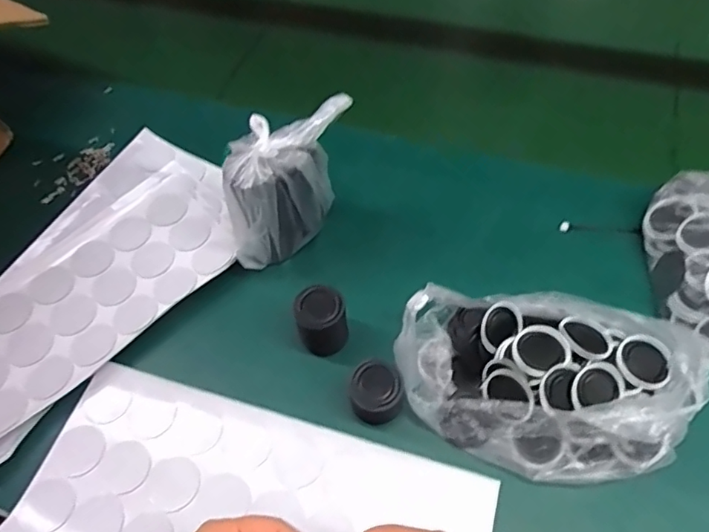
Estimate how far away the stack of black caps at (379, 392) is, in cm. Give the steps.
Edges: (376, 359), (376, 425)
True size ≈ 5.0 cm
Apparent size = 425 - 359 = 66 px
Focal length ≈ 540 px
Distance = focal length × true size / apparent size = 540 × 5.0 / 66 = 40.9 cm
